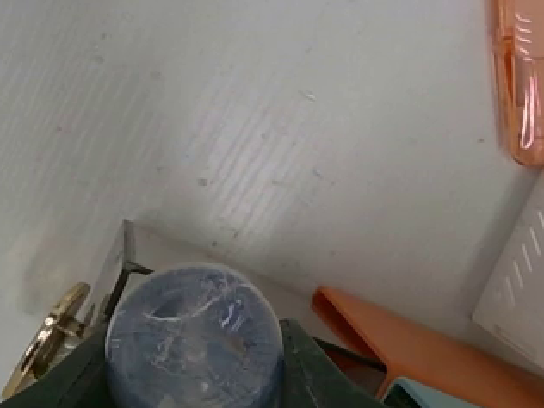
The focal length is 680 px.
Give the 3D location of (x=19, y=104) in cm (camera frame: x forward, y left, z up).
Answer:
(20.8, 7.8, 3.1)

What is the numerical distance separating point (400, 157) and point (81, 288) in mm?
116

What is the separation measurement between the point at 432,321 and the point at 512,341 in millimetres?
31

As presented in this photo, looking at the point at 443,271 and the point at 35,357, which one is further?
the point at 443,271

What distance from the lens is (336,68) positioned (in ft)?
0.747

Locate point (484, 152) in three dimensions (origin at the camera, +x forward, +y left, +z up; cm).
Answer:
(24.4, -7.4, 1.8)

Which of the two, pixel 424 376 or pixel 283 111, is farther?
pixel 283 111

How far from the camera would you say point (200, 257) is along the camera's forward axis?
0.227 m

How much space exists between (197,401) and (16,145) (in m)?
0.130

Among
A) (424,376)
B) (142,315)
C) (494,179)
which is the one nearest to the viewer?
(142,315)

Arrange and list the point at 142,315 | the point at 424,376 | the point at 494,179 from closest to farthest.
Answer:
the point at 142,315
the point at 424,376
the point at 494,179

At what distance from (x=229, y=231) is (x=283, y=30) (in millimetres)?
67

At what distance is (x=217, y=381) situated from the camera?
0.113 metres

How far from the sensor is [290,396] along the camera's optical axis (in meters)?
0.108

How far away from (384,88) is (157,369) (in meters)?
0.147

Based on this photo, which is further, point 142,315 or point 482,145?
point 482,145

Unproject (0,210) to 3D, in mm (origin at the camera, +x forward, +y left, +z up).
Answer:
(213, 87, -2)

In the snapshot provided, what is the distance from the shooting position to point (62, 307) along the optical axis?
21.4 cm

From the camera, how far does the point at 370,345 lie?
0.604ft

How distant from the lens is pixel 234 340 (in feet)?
0.383

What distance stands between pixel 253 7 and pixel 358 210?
0.249 ft

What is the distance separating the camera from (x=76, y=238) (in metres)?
0.219

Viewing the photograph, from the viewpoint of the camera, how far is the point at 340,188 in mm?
235
